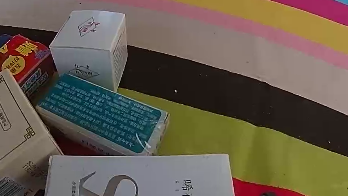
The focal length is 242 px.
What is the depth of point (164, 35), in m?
0.200
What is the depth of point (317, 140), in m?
0.153
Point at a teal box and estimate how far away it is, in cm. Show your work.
Pixel: (104, 121)
Edge pixels: (89, 147), (111, 91)
Size in pixels = sqrt((111 - 89)^2 + (147 - 91)^2) = 60 px
Real size ≈ 3.3 cm
Depth = focal length * real size / size in pixels = 242 * 3.3 / 60 = 13.3 cm
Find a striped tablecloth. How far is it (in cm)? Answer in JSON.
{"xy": [237, 47], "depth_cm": 19.8}
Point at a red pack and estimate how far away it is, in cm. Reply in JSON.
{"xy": [22, 64], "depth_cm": 13.8}
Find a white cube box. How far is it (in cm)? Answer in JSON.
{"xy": [90, 47], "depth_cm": 13.2}
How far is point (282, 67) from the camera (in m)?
0.189
